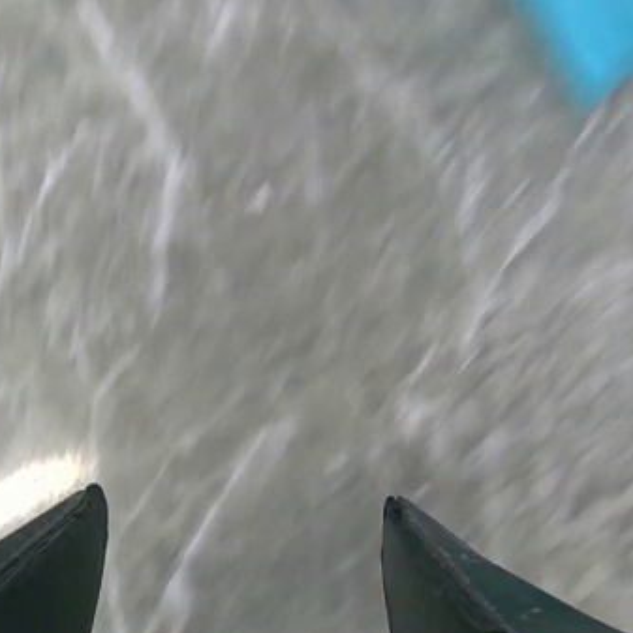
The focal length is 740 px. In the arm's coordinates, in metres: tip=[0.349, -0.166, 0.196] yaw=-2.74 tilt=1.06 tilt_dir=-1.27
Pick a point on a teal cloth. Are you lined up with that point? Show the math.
Teal cloth: at (605, 23)
Where the gripper would land if lowered vertically: (187, 529)
Gap right in the image ≈ 0.195 m
Gap up in the image ≈ 0.250 m
Image right, in the arm's axes = (cos(yaw), sin(yaw)) = (cos(-2.74), sin(-2.74)) = (-0.920, -0.391)
Image up, in the arm's axes = (-sin(yaw), cos(yaw)) = (0.391, -0.920)
Move = gap right × image right + gap up × image up = 0.195 × (-0.920, -0.391) + 0.250 × (0.391, -0.920) = (-0.082, -0.306) m
Target = tip + move = (0.349, -0.166) + (-0.082, -0.306) = (0.267, -0.472) m
Length of the move = √((-0.082)² + (-0.306)²) = 0.317 m
Lined up (within 0.02 m)? 0.317 ≥ 0.02, so no
